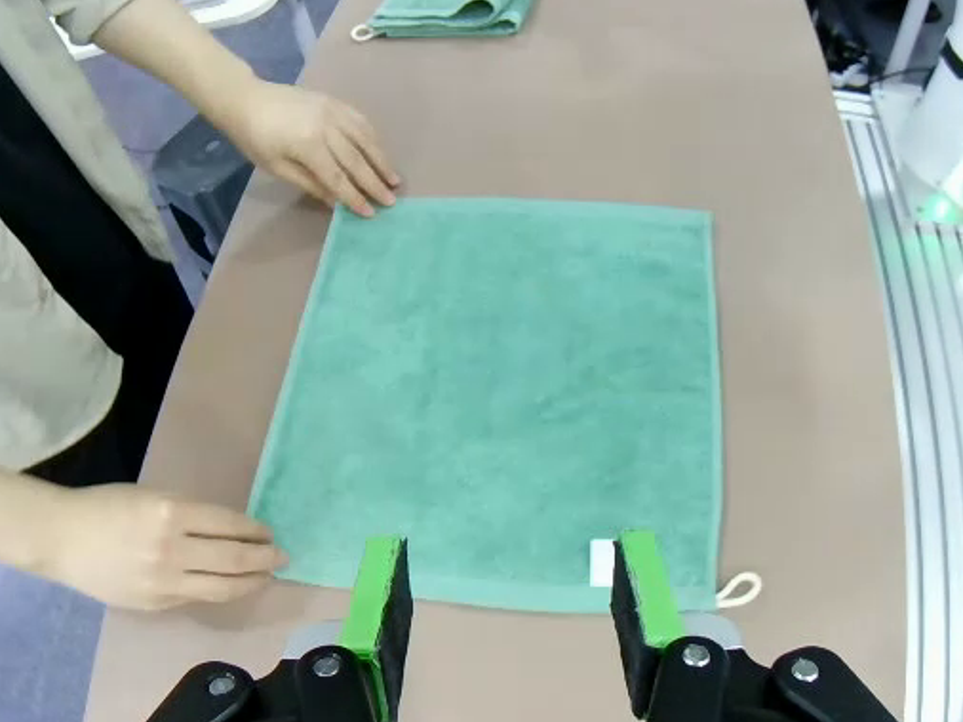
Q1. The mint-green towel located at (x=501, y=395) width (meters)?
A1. 0.337 m

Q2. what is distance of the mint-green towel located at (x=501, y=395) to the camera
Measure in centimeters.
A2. 50.6 cm

